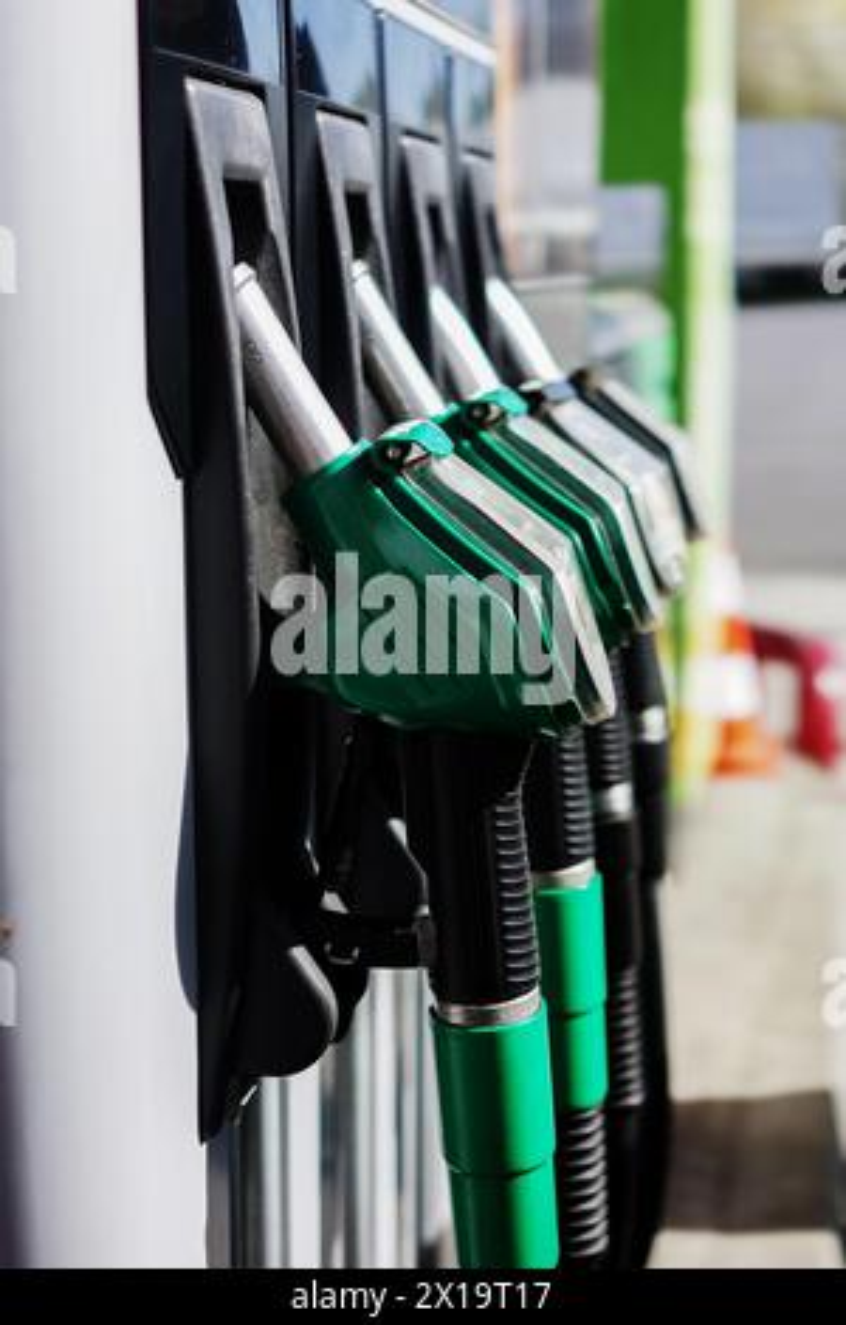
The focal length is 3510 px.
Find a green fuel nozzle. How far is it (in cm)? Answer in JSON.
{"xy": [432, 559], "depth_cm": 174.7}
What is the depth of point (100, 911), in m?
1.774
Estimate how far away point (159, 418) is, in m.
1.775
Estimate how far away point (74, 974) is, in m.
1.776
